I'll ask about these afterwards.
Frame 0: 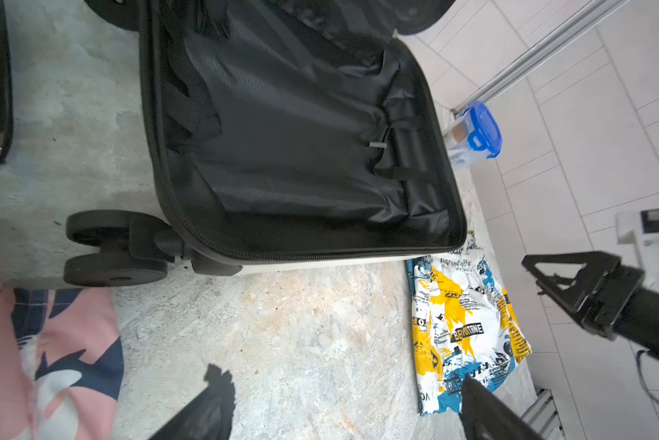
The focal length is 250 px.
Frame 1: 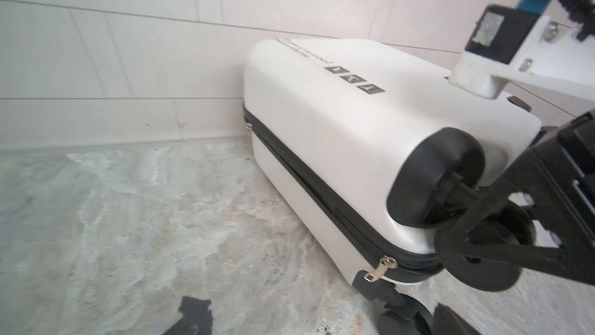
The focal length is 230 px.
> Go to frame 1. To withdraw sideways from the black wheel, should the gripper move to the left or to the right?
left
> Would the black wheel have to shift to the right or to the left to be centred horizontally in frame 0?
right
